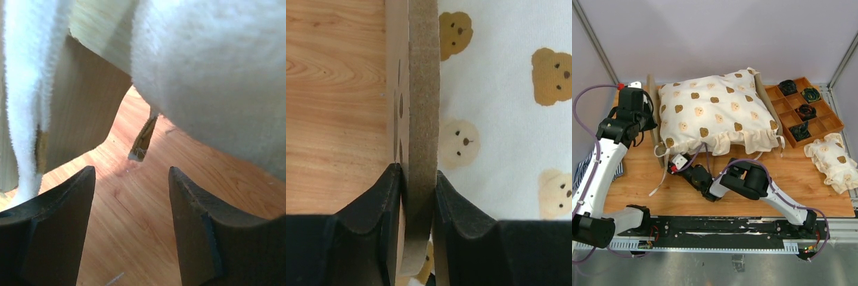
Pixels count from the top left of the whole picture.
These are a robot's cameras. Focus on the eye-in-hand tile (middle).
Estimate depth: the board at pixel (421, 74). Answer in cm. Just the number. 10.5
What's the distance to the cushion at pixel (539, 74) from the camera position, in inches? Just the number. 7.8
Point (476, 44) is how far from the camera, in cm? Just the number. 20.6
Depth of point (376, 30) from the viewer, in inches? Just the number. 15.5
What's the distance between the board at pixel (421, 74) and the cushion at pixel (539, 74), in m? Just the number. 0.128
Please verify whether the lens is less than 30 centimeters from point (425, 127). yes
